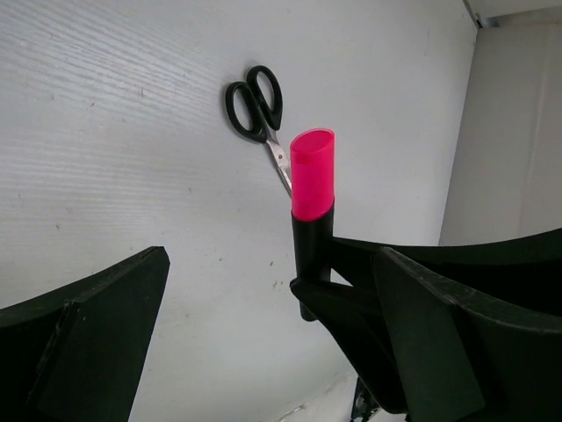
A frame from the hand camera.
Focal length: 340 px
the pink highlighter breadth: 2 cm
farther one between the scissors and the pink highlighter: the scissors
